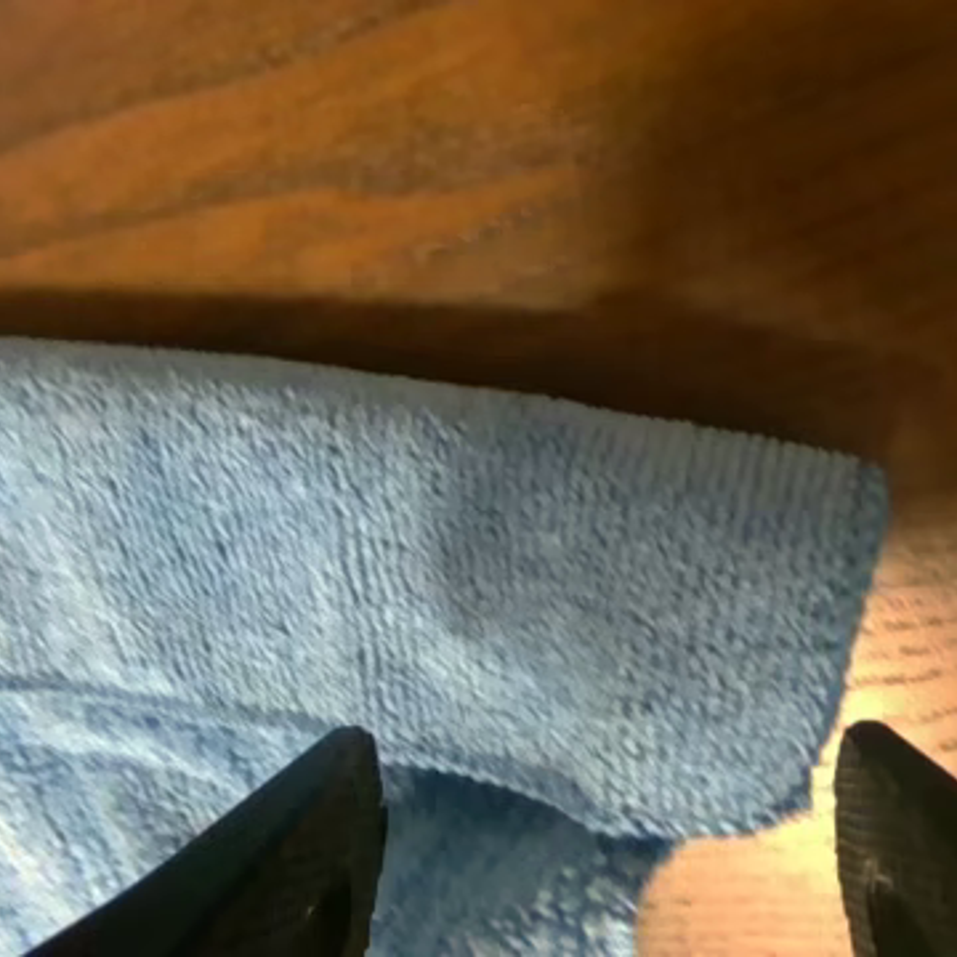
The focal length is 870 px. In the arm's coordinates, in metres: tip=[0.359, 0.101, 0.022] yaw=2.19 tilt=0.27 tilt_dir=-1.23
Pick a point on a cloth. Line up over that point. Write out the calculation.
Cloth: pixel (136, 562)
Going straight down, the gripper lands at: (613, 750)
Error right in the picture ≈ -0.075 m
Error up in the picture ≈ 0.010 m
Picture right, in the arm's axes = (cos(yaw), sin(yaw)) = (cos(2.19), sin(2.19)) = (-0.580, 0.814)
Picture up, in the arm's axes = (-sin(yaw), cos(yaw)) = (-0.814, -0.580)
Move = error right × picture right + error up × picture up = -0.075 × (-0.580, 0.814) + 0.010 × (-0.814, -0.580) = (0.035, -0.067) m
Target = tip + move = (0.359, 0.101) + (0.035, -0.067) = (0.394, 0.034) m
Length of the move = √(0.035² + (-0.067)²) = 0.076 m
Lined up to begin with (within 0.02 m)? 0.076 ≥ 0.02, so no
